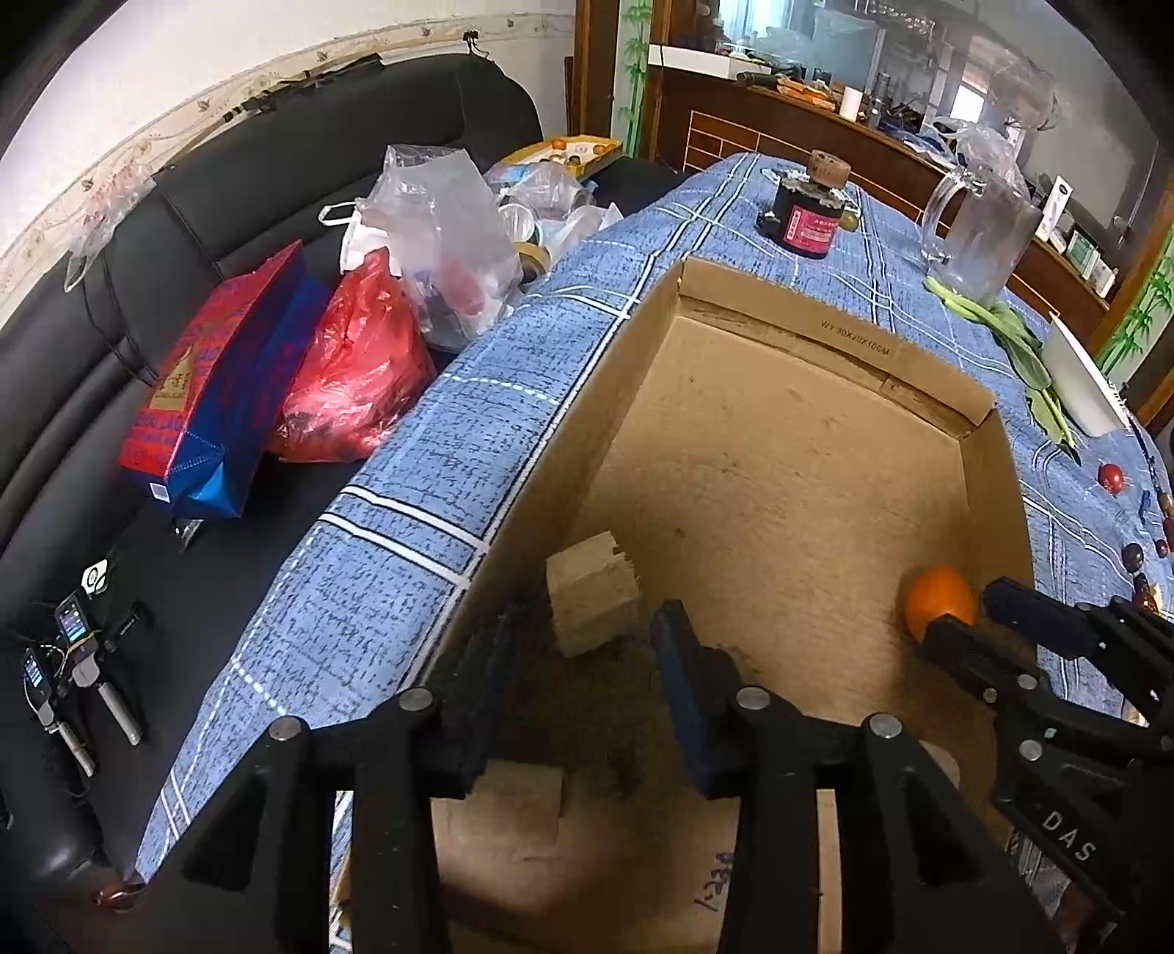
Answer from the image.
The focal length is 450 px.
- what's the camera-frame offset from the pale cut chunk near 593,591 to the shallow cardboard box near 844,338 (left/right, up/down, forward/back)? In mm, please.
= right 135, up 109 and forward 75
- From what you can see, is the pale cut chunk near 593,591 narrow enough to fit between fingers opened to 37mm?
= yes
